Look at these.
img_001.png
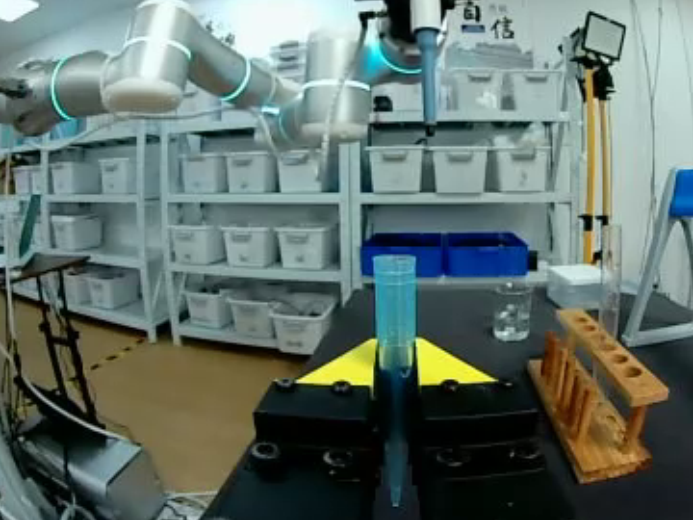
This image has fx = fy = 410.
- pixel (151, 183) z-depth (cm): 263
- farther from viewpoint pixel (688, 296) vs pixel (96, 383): pixel (688, 296)
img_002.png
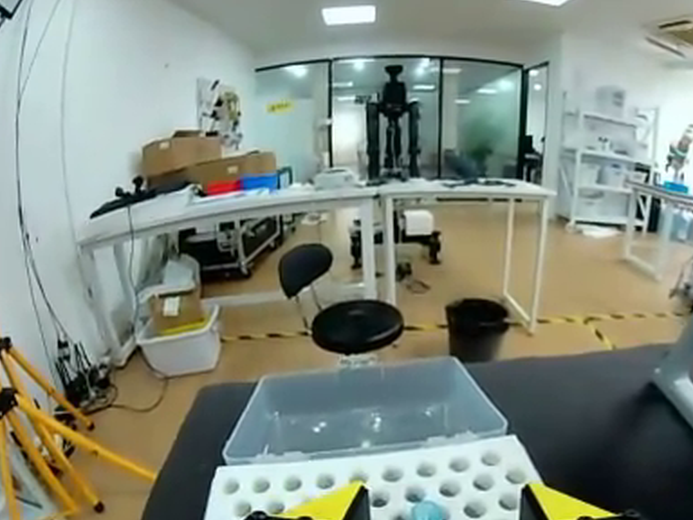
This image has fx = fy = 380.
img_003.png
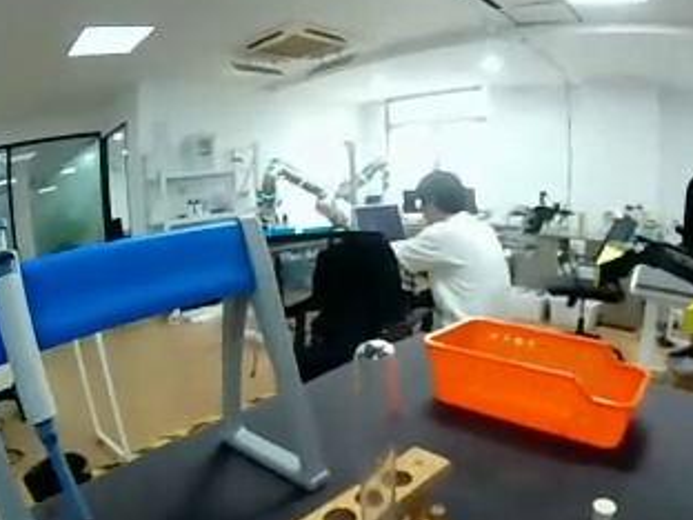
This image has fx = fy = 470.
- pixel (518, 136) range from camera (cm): 529
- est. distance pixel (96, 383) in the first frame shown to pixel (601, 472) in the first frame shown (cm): 228
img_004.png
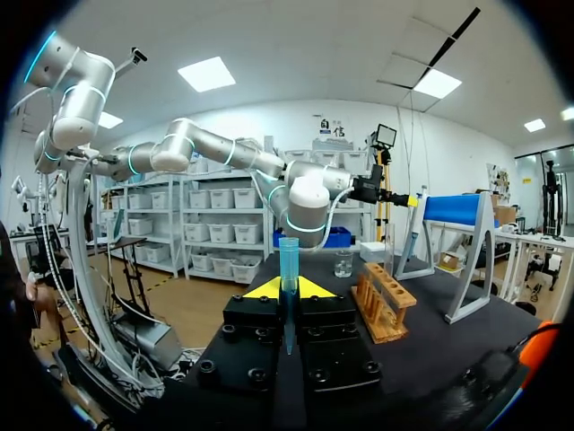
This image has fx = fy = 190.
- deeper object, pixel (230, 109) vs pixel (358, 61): pixel (230, 109)
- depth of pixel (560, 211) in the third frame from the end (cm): 416
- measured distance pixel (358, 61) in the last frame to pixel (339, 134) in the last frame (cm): 113
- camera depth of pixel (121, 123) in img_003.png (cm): 484
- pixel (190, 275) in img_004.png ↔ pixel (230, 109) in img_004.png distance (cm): 263
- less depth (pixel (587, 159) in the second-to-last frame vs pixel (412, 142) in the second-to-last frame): pixel (587, 159) in the second-to-last frame
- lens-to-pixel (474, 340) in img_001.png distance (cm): 63
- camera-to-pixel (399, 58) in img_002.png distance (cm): 510
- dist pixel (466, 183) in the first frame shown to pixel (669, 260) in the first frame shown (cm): 179
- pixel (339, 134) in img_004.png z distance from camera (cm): 253
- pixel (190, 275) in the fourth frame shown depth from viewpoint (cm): 234
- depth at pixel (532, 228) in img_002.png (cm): 383
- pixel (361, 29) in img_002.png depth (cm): 466
